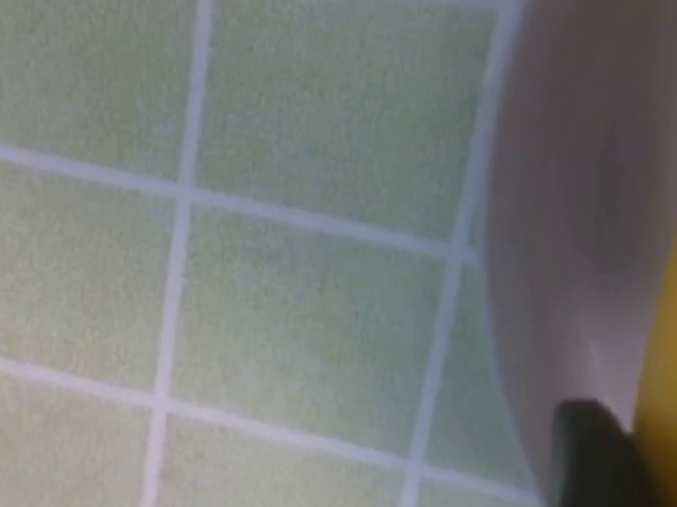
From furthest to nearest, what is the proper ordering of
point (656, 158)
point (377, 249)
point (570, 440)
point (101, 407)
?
point (101, 407), point (377, 249), point (656, 158), point (570, 440)

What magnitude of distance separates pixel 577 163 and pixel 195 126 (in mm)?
67

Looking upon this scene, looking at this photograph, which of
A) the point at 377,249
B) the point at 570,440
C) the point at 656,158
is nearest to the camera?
the point at 570,440

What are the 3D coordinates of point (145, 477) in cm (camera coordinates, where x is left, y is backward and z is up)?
(3.7, -19.9, -4.4)

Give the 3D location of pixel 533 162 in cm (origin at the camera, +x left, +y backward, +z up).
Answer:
(-3.1, -16.0, 1.4)

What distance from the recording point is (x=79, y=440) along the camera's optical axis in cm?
20.2

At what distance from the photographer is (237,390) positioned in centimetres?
19.1

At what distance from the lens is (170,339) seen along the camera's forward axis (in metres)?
0.192

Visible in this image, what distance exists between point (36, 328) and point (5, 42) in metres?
0.053

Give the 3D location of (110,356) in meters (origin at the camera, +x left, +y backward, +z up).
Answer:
(0.043, -0.196, -0.020)

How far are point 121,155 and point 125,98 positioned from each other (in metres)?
0.010

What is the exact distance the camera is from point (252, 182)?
18.1 cm

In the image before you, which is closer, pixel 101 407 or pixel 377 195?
pixel 377 195

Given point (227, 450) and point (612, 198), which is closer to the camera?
point (612, 198)

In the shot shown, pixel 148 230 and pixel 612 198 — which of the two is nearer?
pixel 612 198

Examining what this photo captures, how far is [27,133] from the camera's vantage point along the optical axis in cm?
19.2

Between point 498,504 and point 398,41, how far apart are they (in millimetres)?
83

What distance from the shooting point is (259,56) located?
17.6cm

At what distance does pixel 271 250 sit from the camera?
0.599ft

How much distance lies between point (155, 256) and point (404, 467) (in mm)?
60

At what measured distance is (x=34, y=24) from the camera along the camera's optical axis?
189 millimetres

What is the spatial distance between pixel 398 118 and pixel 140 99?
47 mm

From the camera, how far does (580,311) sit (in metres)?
0.163
